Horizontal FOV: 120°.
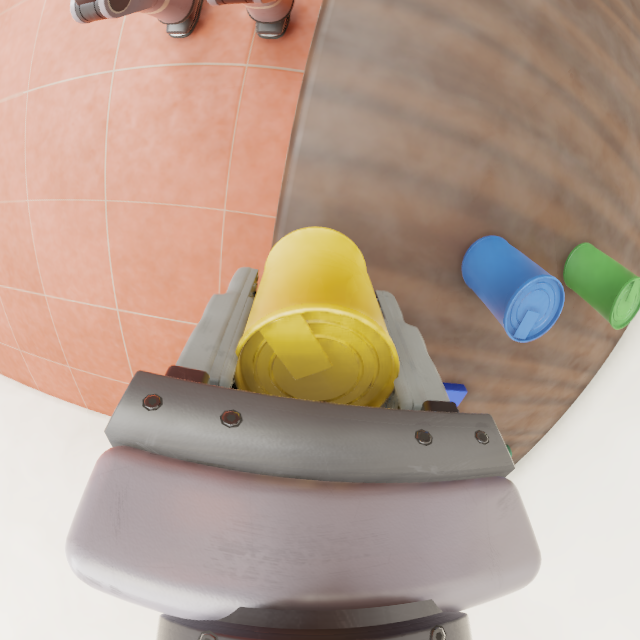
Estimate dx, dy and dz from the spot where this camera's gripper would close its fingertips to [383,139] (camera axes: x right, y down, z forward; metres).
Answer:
(0.049, -0.121, 0.036)

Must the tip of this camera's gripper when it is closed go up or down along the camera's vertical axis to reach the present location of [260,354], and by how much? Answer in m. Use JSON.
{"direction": "down", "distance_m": 0.020}

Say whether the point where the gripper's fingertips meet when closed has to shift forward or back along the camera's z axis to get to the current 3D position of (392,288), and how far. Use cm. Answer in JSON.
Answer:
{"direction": "forward", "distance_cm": 10.5}

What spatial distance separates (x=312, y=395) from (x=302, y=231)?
3.21 inches

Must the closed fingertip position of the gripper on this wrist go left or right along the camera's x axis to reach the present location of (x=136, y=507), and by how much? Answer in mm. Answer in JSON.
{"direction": "left", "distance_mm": 27}

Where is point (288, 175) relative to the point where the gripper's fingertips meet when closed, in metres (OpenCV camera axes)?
(-0.019, -0.097, 0.052)

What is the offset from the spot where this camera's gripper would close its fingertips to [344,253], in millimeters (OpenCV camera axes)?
(14, -20, -25)

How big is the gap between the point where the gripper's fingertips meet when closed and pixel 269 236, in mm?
925

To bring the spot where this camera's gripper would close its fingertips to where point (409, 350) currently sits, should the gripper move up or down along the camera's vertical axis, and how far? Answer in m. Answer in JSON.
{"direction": "down", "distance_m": 0.020}

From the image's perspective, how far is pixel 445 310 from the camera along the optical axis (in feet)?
0.89

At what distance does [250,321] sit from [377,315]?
1.64 inches

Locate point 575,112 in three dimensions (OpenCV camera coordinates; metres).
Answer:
(0.227, -0.184, 0.156)

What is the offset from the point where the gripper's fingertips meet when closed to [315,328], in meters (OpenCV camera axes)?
(0.002, 0.011, -0.062)

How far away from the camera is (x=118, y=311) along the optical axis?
3.846 ft

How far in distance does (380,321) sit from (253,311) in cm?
4.3

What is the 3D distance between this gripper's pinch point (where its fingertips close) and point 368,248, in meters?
0.11

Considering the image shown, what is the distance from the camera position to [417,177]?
0.20 meters

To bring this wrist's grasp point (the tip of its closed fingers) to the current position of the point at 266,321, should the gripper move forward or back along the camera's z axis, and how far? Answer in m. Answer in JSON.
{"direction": "back", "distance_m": 0.068}

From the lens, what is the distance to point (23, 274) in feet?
3.38

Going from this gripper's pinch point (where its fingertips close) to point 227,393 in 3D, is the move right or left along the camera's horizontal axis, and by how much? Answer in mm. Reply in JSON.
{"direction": "left", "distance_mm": 17}
